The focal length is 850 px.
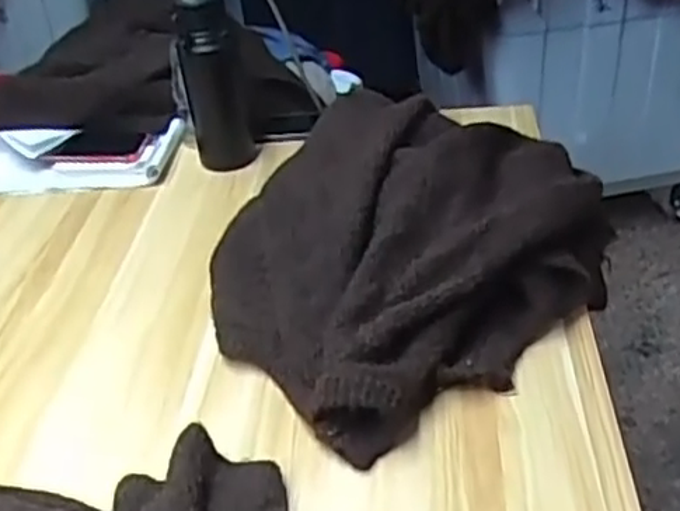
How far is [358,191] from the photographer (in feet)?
2.886

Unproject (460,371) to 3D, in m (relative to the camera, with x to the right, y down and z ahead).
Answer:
(0.114, 0.109, 0.796)

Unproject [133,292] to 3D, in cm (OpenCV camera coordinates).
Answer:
(-28.2, 5.1, 117.1)

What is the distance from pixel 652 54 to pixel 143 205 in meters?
1.232

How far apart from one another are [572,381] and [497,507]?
17.2cm

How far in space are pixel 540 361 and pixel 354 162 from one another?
28.2cm

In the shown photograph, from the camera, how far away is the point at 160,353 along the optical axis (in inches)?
47.85

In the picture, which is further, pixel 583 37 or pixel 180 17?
pixel 583 37

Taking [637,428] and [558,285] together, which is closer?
[558,285]

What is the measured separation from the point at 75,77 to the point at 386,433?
788 mm

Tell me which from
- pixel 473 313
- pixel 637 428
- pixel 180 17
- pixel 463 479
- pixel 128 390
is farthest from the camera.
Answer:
pixel 637 428

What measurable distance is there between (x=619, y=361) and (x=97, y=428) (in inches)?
43.20

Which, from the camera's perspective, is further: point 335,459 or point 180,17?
point 180,17

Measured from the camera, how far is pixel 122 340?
1.187 metres

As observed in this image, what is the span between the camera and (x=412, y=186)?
879 millimetres

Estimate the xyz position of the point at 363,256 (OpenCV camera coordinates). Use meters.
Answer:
(0.024, 0.001, 0.839)

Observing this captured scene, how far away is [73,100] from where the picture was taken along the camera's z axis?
1279 millimetres

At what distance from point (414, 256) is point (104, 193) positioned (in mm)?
525

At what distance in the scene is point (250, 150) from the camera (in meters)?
1.278

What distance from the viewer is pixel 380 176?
2.920 feet

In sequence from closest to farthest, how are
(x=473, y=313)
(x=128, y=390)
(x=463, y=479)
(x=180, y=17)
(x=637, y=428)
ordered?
(x=463, y=479) < (x=473, y=313) < (x=180, y=17) < (x=128, y=390) < (x=637, y=428)

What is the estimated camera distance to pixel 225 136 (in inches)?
48.60

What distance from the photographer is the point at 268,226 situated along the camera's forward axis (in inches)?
36.88
